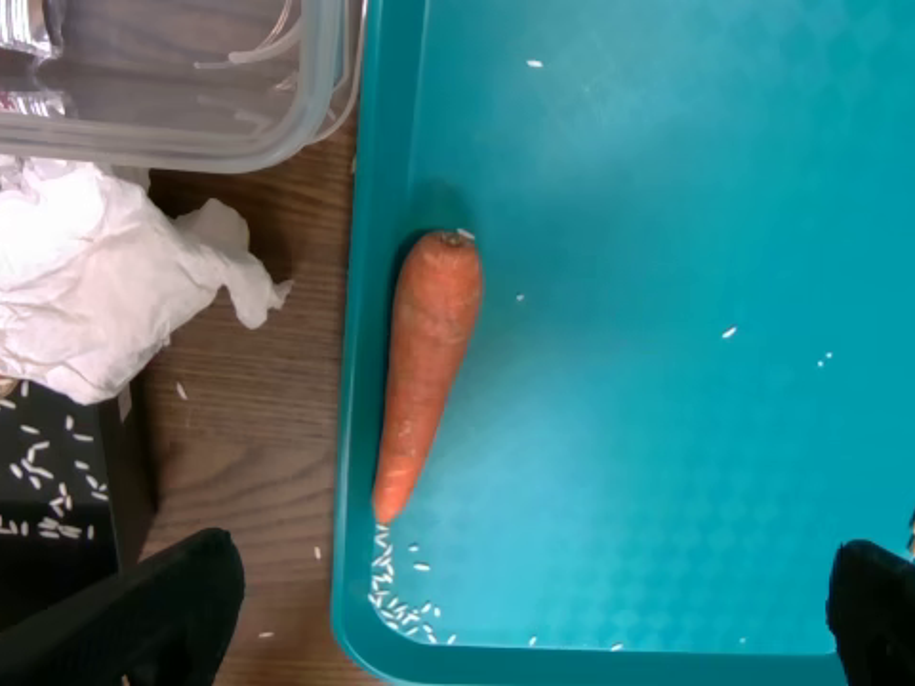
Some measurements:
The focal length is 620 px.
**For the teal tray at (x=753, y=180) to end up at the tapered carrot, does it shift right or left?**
Left.

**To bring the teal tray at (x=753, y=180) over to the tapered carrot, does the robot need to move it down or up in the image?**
Down.

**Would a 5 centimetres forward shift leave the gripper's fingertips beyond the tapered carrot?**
No.

